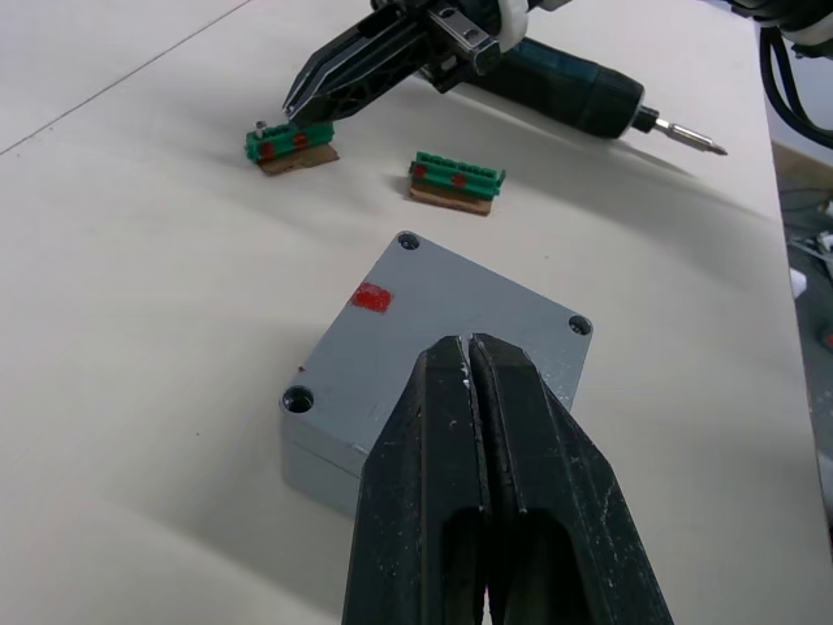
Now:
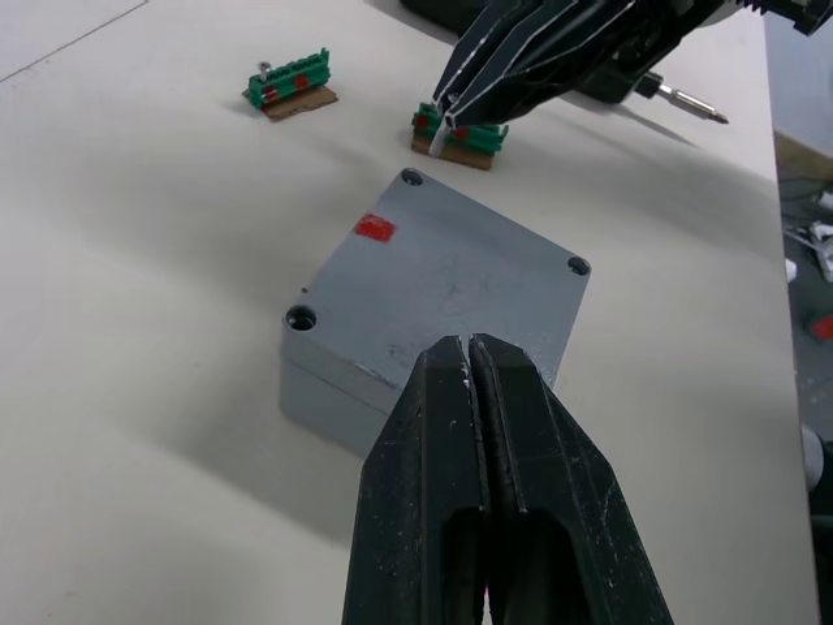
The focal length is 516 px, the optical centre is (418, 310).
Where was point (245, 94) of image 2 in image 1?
[242, 150]
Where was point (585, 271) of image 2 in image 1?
[587, 330]
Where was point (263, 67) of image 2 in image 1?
[260, 125]
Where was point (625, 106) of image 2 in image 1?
[623, 140]
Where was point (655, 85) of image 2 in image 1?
[651, 120]
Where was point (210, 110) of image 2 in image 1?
[208, 168]
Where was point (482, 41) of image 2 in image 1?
moved
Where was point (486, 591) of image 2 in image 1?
on the gripper
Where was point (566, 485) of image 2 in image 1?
on the gripper
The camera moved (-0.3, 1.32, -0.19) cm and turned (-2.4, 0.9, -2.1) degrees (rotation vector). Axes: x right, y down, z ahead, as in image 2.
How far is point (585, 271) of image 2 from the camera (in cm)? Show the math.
Match in image 1: (587, 330)
Lens distortion: small
With the camera's turn undone = (587, 330) rotated by (2.4, -0.9, 2.1) degrees = (577, 314)
Shift in y = 314 - 271 = 43 px
Pixels from centre = 314 - 310 = 4 px
Depth = (focal length · move down - pixels from centre · move ahead) / shift = (516 · 1.32 - 4 · (-0.19)) / 43 = (681.12 - (-0.76)) / 43 = 681.88 / 43 = 15.9 cm
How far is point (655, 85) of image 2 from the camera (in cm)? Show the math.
Match in image 1: (651, 120)
Lens distortion: small
With the camera's turn undone = (651, 120) rotated by (2.4, -0.9, 2.1) degrees = (652, 105)
Shift in y = 105 - 85 = 20 px
Pixels from centre = 105 - 310 = -205 px
Depth = (focal length · move down - pixels from centre · move ahead) / shift = (516 · 1.32 - (-205) · (-0.19)) / 20 = (681.12 - 38.95) / 20 = 642.17 / 20 = 32.1 cm
